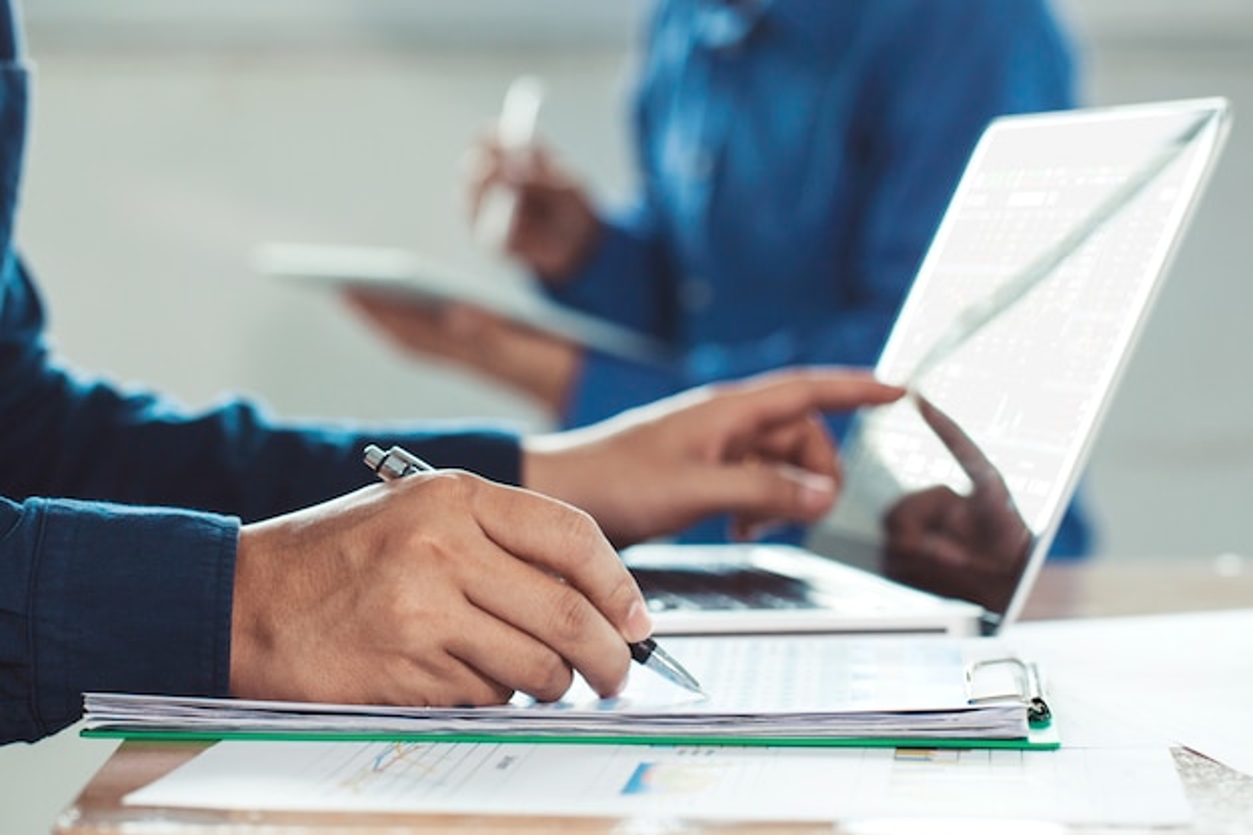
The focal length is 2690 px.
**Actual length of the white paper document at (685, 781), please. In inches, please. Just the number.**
10.8

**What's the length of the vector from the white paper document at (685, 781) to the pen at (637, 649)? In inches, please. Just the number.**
3.6

